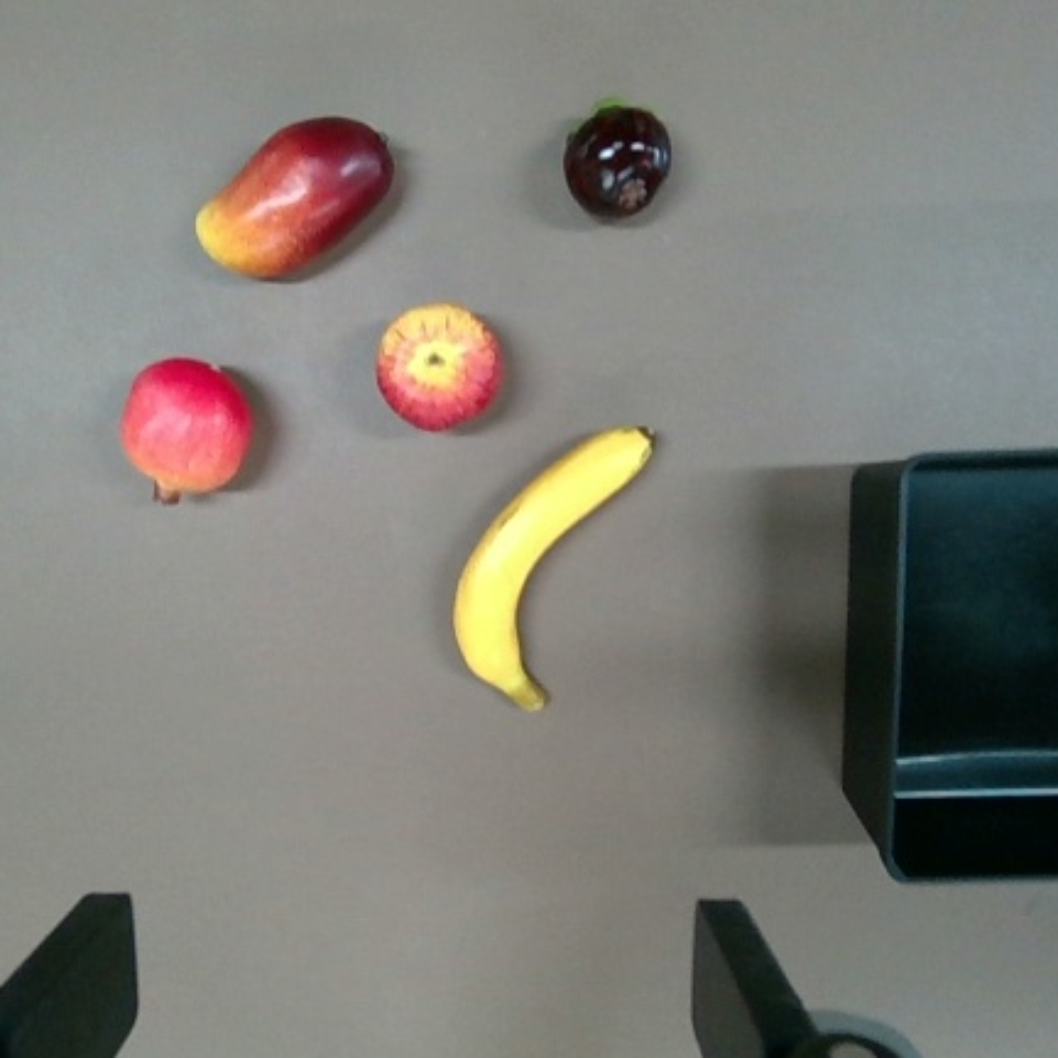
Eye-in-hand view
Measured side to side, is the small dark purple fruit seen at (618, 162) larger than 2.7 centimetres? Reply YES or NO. YES
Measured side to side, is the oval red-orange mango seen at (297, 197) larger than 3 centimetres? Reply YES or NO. YES
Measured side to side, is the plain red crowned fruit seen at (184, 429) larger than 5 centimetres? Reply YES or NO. YES
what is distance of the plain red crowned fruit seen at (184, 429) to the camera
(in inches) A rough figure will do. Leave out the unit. 21
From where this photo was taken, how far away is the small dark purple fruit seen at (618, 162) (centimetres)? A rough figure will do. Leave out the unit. 52
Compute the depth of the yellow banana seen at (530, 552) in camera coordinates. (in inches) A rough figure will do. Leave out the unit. 23
